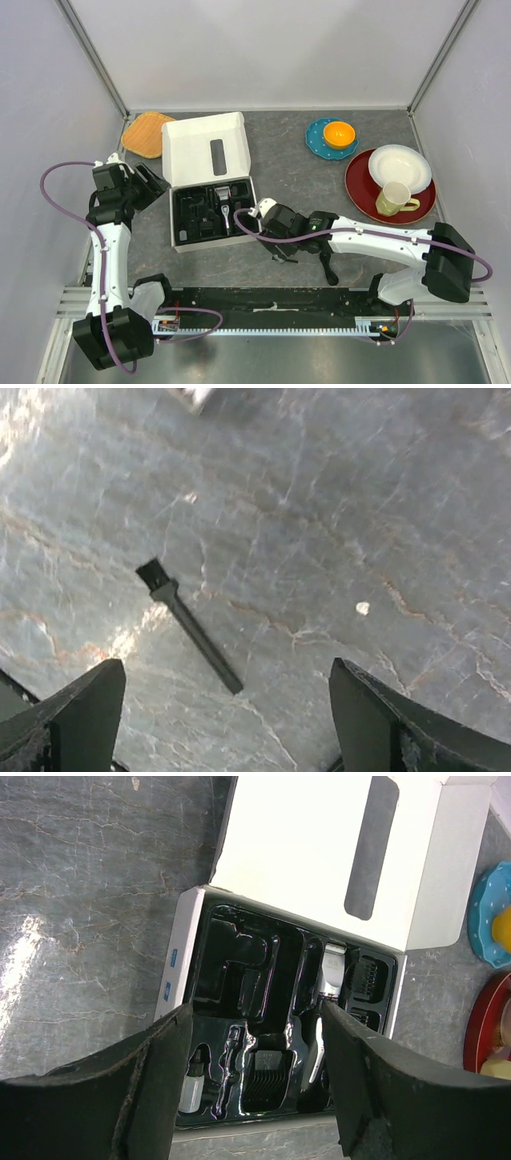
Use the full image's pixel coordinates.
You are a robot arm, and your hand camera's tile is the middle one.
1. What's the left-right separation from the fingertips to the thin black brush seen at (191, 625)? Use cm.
That's 1.7cm left.
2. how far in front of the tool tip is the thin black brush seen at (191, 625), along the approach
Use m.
Around 0.056m forward.
